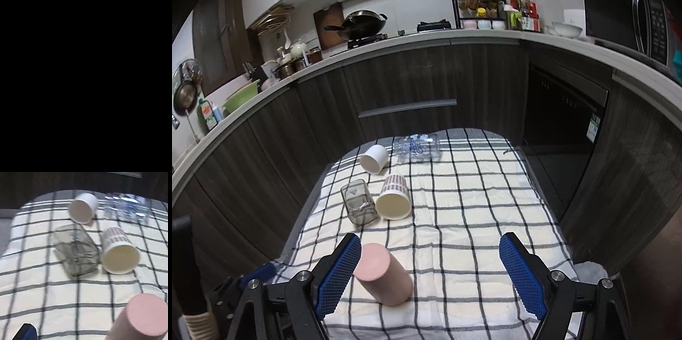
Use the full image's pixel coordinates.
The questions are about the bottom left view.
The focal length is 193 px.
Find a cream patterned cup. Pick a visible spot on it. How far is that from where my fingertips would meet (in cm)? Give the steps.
Where the fingertips would meet: at (102, 324), depth ≈ 13.1 cm
Cream patterned cup: at (119, 254), depth ≈ 36.1 cm
Ahead = object depth - fingertip depth = 36.1 - 13.1 = 23.0 cm
Right of the fingertips ≈ 3.2 cm
Down from the fingertips ≈ -7.1 cm
Total distance = sqrt(ahead^2 + right^2 + down^2) = sqrt(23.0^2 + 3.2^2 + (-7.1)^2) = 24.3 cm
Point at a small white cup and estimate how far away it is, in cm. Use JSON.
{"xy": [82, 208], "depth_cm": 45.3}
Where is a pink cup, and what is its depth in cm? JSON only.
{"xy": [138, 330], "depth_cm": 19.9}
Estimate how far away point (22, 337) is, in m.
0.094
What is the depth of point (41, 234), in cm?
43.7
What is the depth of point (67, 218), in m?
0.495
